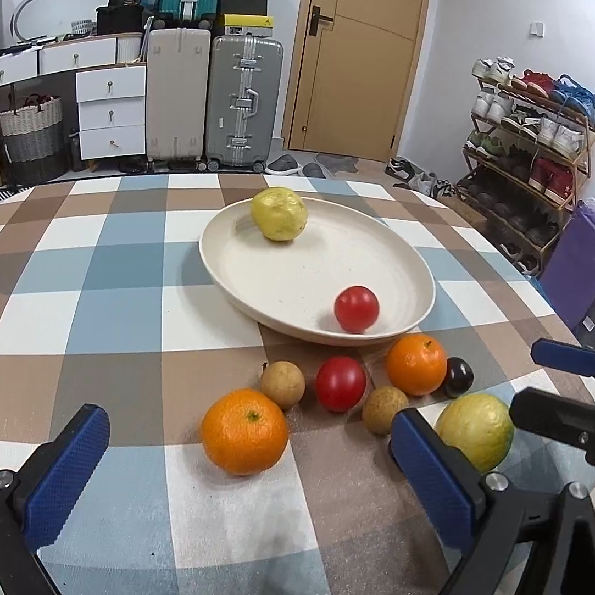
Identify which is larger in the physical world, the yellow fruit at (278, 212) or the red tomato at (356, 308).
the yellow fruit
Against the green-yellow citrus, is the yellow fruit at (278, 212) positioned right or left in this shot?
left
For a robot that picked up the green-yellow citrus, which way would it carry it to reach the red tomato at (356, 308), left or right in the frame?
left
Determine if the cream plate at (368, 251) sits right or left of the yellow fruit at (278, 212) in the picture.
right
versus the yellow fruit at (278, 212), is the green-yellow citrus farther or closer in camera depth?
closer
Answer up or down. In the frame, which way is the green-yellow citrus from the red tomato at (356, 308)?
down
